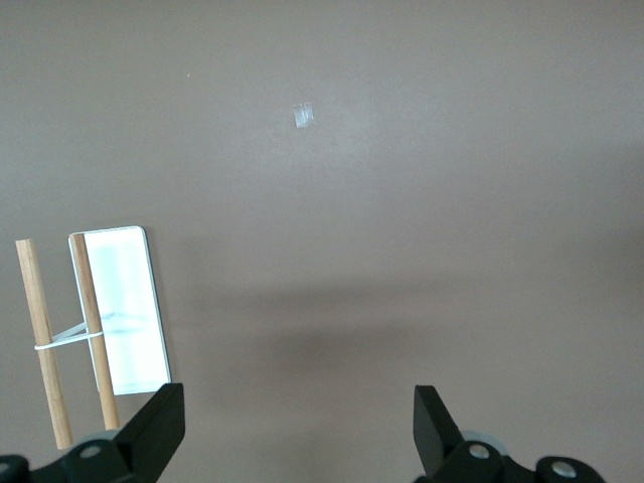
- So how far away from us is the point at (101,444) in this picture? (Unit: inches) Answer in JSON.
- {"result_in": 4.3}
- So how far away from us is the point at (585,314) in this picture? (Unit: inches) Answer in JSON.
- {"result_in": 21.3}
- So how far away from us is the point at (161,298) in this picture? (Unit: inches) Answer in JSON.
- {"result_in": 21.9}
